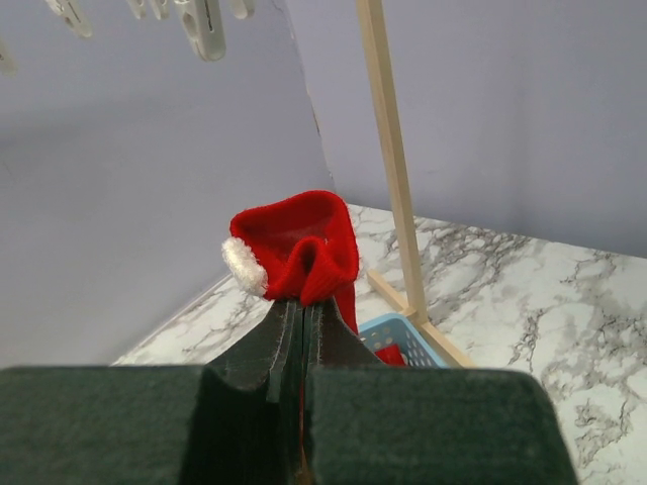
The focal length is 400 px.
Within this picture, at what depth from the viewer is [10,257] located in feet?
1.655

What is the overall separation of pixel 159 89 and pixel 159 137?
72 millimetres

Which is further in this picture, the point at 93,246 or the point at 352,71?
the point at 352,71

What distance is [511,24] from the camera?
52.5 cm

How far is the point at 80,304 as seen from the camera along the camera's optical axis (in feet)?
1.912

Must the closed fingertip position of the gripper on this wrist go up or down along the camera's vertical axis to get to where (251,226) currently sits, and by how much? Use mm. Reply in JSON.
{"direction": "up", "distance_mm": 26}

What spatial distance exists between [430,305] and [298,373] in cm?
48.9

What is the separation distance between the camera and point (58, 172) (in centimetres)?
52.3

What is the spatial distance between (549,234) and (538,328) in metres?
0.237

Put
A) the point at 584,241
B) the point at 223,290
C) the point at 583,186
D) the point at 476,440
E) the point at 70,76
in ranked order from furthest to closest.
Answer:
1. the point at 223,290
2. the point at 584,241
3. the point at 583,186
4. the point at 70,76
5. the point at 476,440

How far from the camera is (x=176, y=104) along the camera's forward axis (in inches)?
24.57

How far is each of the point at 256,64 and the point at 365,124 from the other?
233 millimetres

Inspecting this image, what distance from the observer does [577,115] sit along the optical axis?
0.536 m

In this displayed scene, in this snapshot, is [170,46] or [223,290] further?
[223,290]

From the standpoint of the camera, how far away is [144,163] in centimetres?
60.7

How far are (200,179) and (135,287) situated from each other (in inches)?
8.26

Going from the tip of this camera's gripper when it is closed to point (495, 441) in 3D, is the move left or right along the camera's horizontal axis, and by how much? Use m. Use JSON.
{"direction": "right", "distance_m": 0.020}

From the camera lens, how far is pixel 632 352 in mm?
433

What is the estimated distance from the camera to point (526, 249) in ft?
2.021

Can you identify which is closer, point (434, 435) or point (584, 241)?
point (434, 435)

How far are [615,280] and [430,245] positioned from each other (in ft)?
0.879

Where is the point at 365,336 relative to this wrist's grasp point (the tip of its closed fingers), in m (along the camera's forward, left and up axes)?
(0.298, -0.050, -0.082)

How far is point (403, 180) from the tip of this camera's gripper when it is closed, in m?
0.295

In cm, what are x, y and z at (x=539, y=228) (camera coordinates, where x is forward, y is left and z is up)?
(66.6, -35.9, 3.1)

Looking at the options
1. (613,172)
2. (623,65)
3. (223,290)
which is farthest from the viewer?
(223,290)

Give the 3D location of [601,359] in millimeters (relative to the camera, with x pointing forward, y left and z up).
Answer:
(435, -304, -124)

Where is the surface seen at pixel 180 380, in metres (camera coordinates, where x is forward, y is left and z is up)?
(0.034, 0.013, -0.012)
